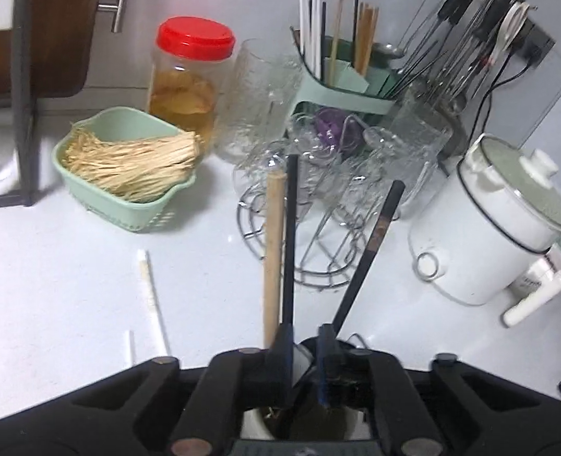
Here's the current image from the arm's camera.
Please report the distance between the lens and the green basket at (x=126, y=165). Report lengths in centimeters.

I'd estimate 37 cm.

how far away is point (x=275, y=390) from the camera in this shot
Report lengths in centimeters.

That's 10 cm.

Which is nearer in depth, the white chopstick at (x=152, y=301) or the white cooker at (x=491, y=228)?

It's the white chopstick.

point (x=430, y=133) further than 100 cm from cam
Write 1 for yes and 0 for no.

0

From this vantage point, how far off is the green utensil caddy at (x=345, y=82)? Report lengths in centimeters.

It's 51 cm away.

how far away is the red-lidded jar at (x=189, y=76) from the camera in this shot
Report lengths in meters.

I'd say 0.42 m.

